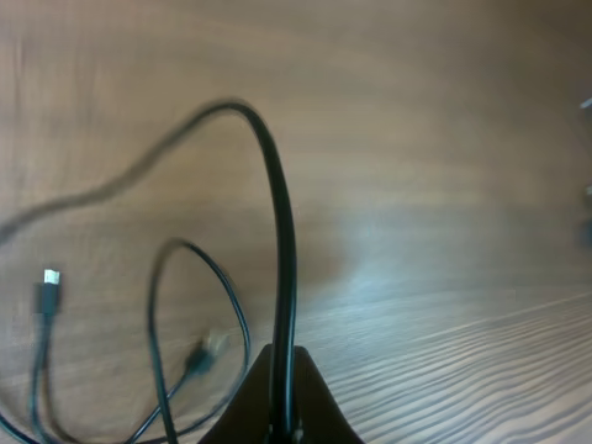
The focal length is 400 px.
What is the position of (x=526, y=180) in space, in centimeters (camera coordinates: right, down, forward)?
(27.6, -5.0, 48.2)

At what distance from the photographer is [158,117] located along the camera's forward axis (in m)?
0.256

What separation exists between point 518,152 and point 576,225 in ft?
0.485

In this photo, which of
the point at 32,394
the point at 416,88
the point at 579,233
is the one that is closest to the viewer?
the point at 32,394

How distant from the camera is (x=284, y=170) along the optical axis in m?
0.301

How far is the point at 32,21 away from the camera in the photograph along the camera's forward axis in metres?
0.225

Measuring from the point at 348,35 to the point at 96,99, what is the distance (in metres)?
0.227

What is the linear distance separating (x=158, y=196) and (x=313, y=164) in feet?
0.409

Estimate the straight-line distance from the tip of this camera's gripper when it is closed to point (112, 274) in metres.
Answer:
0.167

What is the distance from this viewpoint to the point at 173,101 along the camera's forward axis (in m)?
0.263

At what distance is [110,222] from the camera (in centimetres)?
23.1

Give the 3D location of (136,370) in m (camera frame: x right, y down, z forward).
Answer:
(-0.092, 0.085, 0.226)

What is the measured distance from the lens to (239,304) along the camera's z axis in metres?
0.266

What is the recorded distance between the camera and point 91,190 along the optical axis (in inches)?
8.98

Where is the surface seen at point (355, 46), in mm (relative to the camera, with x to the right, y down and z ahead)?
(54, -159, 362)

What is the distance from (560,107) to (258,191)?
0.504 m

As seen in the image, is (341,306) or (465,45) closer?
(341,306)

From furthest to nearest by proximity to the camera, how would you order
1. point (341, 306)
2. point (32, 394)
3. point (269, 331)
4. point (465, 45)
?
1. point (465, 45)
2. point (341, 306)
3. point (269, 331)
4. point (32, 394)

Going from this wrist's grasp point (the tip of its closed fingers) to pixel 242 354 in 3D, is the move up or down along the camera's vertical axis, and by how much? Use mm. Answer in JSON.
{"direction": "down", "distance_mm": 53}

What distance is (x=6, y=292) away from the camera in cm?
19.9

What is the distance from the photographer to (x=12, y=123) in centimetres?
21.2

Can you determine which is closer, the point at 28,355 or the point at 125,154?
the point at 28,355

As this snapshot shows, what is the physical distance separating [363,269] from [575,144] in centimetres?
44.6

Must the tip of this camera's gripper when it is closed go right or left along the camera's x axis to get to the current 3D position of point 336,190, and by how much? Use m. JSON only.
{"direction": "right", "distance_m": 0.035}

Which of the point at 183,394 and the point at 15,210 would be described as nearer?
the point at 15,210

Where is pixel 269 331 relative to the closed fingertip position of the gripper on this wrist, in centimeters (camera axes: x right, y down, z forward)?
(-1.6, 4.1, 17.9)

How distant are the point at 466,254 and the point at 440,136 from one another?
4.81 inches
